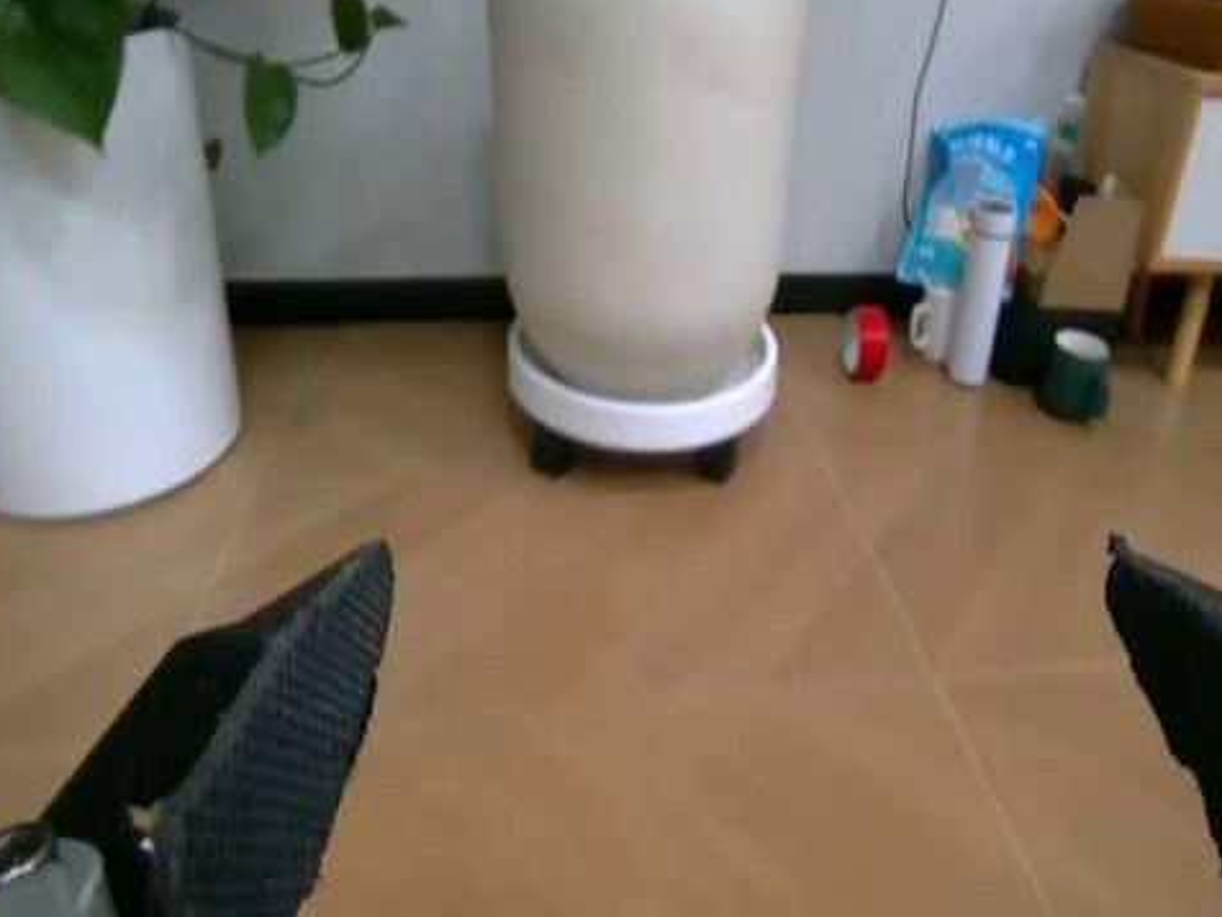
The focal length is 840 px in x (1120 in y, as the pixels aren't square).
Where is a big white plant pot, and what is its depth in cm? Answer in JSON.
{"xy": [648, 55], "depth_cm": 87.7}
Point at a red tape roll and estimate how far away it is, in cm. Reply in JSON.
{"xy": [863, 358], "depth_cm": 136.5}
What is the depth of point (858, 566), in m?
1.031
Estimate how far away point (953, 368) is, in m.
1.414
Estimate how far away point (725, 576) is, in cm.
100.6
